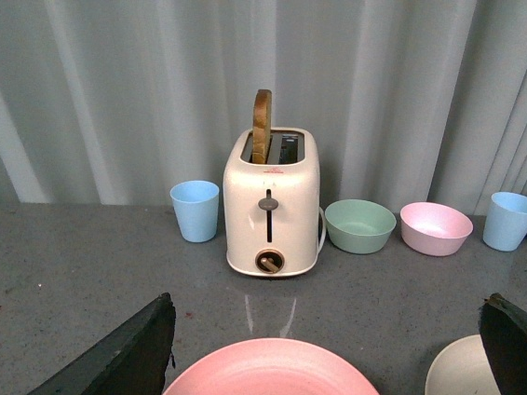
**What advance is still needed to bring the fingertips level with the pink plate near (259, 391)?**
About 0.176 meters, forward only.

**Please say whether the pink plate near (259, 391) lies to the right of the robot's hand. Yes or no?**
no

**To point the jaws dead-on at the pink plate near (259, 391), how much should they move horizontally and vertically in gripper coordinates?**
You'd move 0.044 meters to the left and 0.275 meters down.

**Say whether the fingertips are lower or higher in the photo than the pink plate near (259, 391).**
The fingertips are higher in the photo.

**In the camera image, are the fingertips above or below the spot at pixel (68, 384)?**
The fingertips appear above the spot at pixel (68, 384) in the camera image.

